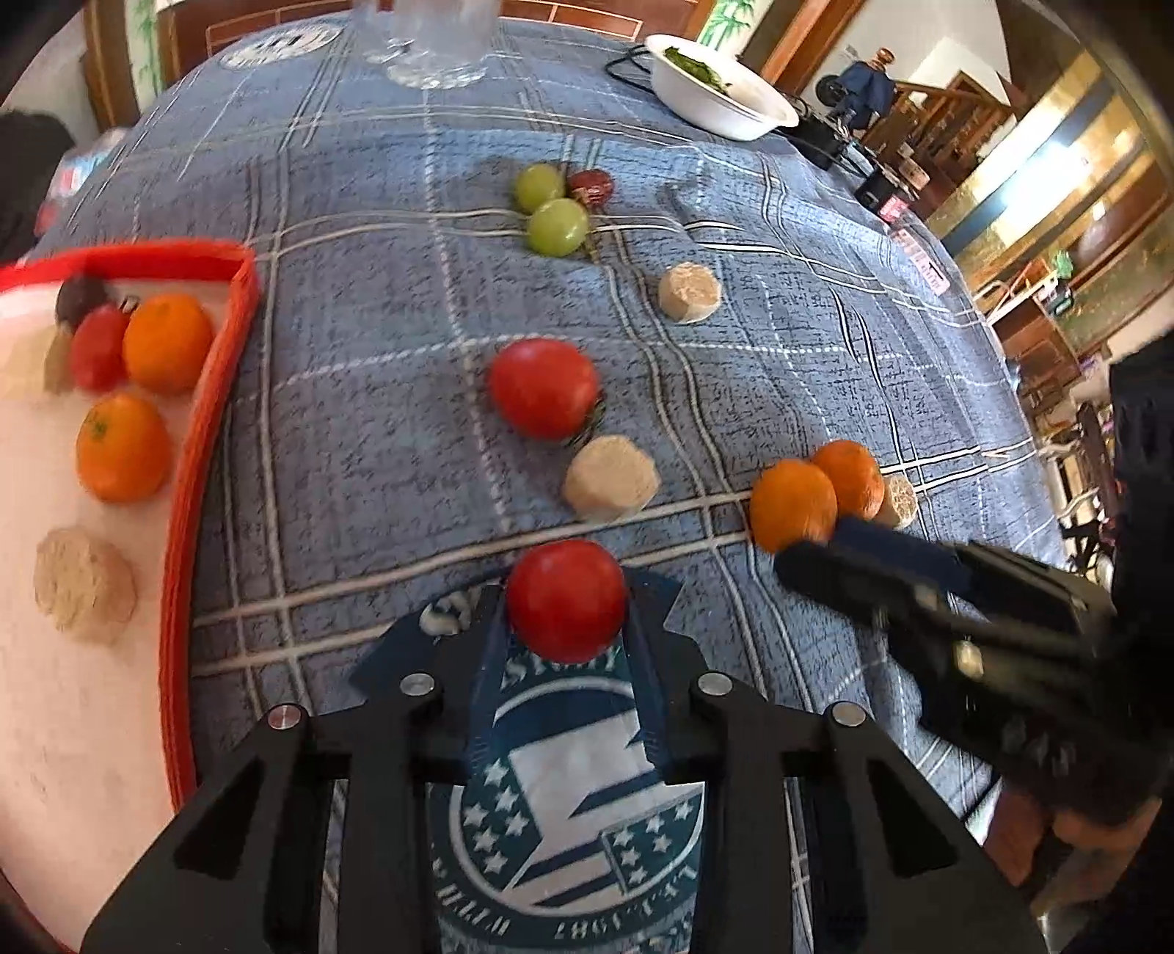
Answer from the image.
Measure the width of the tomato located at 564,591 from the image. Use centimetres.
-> 3.0 centimetres.
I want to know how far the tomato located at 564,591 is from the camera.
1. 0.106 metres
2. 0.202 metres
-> 1.
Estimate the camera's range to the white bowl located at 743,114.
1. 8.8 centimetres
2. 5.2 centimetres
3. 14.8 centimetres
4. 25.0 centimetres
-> 4.
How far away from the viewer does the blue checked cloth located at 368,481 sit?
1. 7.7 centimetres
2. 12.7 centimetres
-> 2.
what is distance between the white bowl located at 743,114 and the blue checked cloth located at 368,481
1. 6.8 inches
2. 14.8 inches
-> 2.
